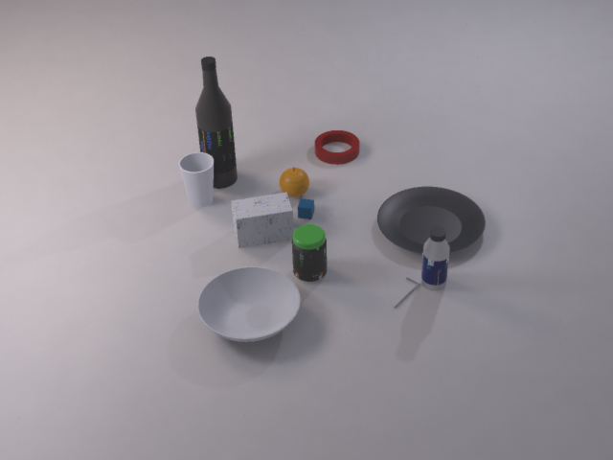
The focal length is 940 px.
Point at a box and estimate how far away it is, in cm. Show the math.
Position in the image: (262, 219)
Edges: (234, 224), (292, 215)
Span in the image = sqrt((292 - 234)**2 + (224 - 215)**2) = 59 px
True span ~ 12.0 cm
Depth = focal length * true span / span in the image = 940 * 12.0 / 59 = 191.2 cm
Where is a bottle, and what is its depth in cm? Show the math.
Position in the image: (215, 126)
Edges: (197, 124), (232, 121)
Span in the image = sqrt((232 - 197)**2 + (124 - 121)**2) = 35 px
True span ~ 7.3 cm
Depth = focal length * true span / span in the image = 940 * 7.3 / 35 = 196.1 cm
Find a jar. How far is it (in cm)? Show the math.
Position in the image: (309, 253)
Edges: (309, 224), (309, 281)
Span in the image = 281 - 224 = 57 px
True span ~ 11.1 cm
Depth = focal length * true span / span in the image = 940 * 11.1 / 57 = 183.1 cm
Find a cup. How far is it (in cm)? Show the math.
Position in the image: (197, 178)
Edges: (196, 152), (196, 206)
Span in the image = 206 - 152 = 54 px
True span ~ 11.5 cm
Depth = focal length * true span / span in the image = 940 * 11.5 / 54 = 200.2 cm
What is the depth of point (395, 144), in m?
2.188
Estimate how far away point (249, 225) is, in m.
1.886
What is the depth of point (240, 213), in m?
1.884
